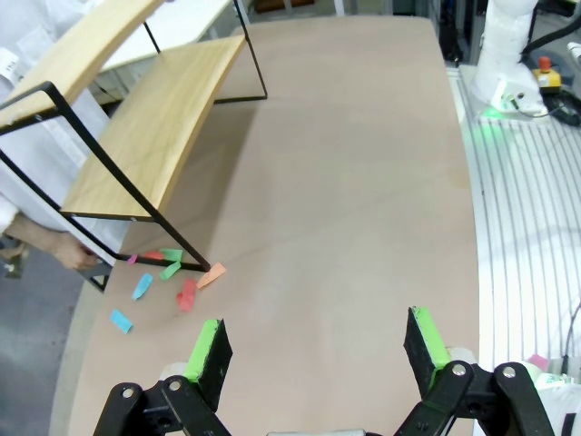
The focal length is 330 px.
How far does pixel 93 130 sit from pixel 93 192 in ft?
1.12

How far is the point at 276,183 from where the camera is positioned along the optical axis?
55.5 centimetres

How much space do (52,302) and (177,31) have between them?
1.67 m

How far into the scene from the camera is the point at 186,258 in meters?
0.51

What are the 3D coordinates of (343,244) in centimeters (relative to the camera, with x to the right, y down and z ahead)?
(7.0, 3.0, 47.3)

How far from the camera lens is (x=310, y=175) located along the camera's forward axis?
548mm

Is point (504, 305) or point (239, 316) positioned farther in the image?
point (504, 305)

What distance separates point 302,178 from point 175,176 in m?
0.23

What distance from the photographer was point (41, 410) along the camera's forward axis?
123.3 cm

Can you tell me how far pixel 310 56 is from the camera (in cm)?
74.3

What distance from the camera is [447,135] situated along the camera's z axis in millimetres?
541

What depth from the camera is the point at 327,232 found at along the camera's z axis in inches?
19.20

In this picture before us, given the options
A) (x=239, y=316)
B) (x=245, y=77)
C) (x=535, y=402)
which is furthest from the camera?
(x=245, y=77)

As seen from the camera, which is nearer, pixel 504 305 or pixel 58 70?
pixel 58 70

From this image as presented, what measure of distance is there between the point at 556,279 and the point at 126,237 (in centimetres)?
83.3

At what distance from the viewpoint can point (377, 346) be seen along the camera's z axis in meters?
0.39

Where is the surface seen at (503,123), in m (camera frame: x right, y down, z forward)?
(0.538, -0.261, 0.709)

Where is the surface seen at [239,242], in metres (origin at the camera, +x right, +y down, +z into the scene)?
(-0.087, 0.029, 0.508)

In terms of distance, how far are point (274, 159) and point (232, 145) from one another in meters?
0.10

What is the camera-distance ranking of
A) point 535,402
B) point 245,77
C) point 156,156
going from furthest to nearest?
point 245,77
point 156,156
point 535,402

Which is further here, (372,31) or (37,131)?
(372,31)

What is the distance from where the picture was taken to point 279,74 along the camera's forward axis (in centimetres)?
72.2

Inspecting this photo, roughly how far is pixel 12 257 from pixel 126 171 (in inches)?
95.20
